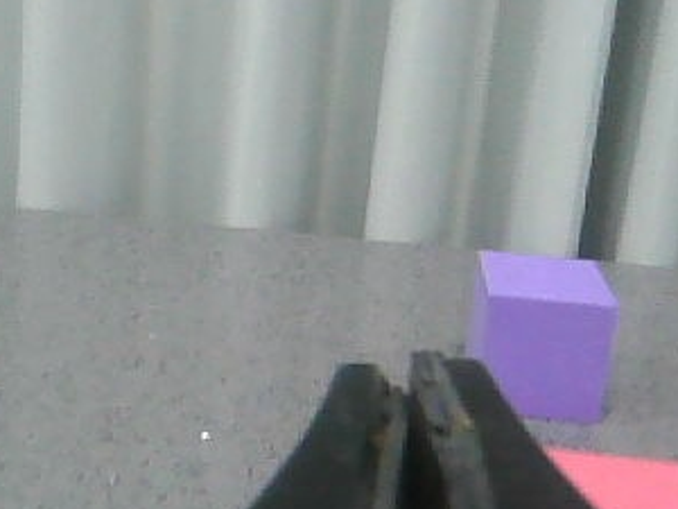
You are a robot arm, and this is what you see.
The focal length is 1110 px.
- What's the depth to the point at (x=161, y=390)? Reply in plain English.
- Close to 0.518 m.
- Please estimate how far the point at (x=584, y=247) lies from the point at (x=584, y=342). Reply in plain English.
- Somewhere around 0.276 m.
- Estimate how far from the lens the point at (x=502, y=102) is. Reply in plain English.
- 0.738 m, roughly.
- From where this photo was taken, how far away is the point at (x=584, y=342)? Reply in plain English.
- The point at (x=584, y=342) sits about 0.510 m away.
